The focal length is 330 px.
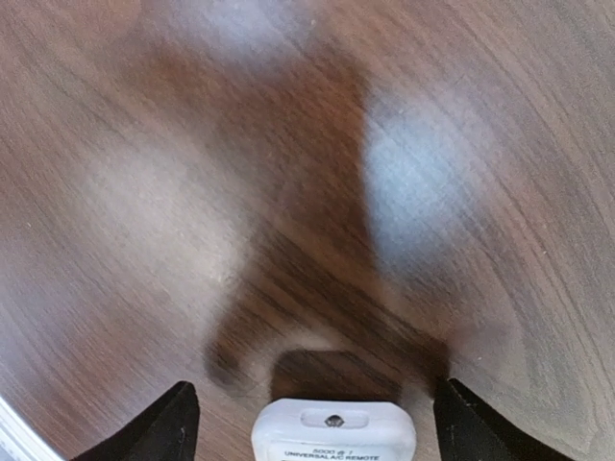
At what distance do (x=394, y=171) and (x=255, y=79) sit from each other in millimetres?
44

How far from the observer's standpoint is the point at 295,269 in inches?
3.57

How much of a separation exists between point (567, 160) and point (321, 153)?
2.87 inches

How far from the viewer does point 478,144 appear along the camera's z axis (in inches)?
3.03

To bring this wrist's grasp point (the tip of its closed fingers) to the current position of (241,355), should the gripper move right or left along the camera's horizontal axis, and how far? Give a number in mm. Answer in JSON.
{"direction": "left", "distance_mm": 25}

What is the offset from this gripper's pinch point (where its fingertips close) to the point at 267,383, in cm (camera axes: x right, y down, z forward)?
(-1.7, -0.2, 1.0)

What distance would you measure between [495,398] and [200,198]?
0.121 metres

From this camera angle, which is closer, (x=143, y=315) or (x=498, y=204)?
(x=498, y=204)

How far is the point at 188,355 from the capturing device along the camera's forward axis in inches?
4.06

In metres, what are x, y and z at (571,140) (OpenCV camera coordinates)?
(0.076, -0.026, 0.072)

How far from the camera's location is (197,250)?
0.304ft

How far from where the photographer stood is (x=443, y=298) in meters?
0.088

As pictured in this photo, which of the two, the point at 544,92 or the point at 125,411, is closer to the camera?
the point at 544,92

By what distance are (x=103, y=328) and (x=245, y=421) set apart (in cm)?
6.6

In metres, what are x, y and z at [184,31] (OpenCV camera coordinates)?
(-0.037, -0.057, 0.078)

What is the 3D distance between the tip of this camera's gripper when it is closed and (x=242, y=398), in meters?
0.031

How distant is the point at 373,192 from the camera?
83 mm

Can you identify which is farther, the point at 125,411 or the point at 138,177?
the point at 125,411

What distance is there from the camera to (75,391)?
4.78 inches

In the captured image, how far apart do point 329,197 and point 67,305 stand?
0.116 metres

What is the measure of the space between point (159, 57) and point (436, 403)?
0.465 ft

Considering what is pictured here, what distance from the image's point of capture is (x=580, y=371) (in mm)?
89

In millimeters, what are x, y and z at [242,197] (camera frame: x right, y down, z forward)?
(-19, -9, 87)

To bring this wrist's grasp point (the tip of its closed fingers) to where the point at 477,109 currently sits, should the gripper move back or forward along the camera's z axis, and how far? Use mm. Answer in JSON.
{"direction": "back", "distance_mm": 17}

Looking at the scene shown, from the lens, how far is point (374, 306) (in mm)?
91
